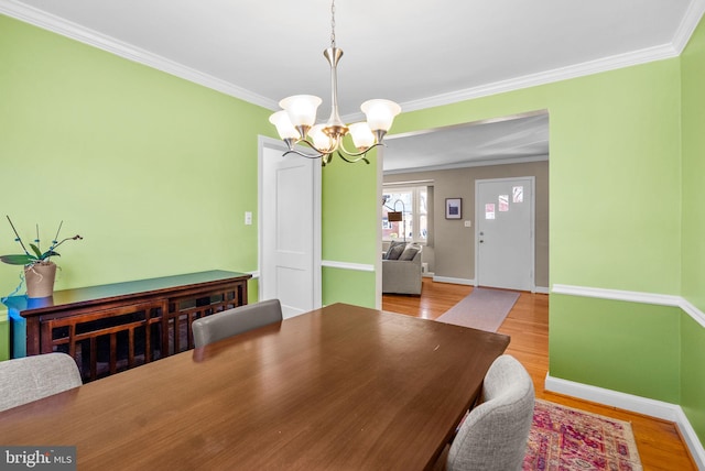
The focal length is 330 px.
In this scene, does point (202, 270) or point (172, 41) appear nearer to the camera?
point (172, 41)

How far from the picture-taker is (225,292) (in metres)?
2.33

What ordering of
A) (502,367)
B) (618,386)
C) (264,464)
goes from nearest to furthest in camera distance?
(264,464) → (502,367) → (618,386)

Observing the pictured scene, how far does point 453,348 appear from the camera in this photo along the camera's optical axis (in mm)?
1327

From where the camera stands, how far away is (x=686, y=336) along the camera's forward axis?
1.95 meters

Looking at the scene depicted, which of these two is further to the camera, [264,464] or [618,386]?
[618,386]

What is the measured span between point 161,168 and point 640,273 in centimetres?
338

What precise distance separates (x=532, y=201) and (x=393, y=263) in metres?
2.63

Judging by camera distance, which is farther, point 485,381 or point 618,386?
point 618,386

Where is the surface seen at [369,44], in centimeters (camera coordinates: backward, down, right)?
(-209, -122, 11)

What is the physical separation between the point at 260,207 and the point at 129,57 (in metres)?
1.43

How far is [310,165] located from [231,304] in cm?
168

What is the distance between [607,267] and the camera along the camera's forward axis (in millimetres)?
2295

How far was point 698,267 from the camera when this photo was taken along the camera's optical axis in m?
1.74

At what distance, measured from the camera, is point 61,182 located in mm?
1927

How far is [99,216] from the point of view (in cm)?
207

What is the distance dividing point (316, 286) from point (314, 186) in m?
1.07

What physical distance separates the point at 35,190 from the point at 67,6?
1.02 meters

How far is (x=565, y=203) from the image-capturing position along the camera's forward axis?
2.44 m

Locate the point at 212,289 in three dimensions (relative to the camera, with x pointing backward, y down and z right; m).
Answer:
(-2.23, 0.37, -0.96)

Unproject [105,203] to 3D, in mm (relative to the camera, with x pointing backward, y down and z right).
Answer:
(-2100, -208, -1580)

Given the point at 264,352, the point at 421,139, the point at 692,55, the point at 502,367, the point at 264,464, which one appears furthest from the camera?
the point at 421,139

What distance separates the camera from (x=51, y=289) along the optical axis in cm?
171
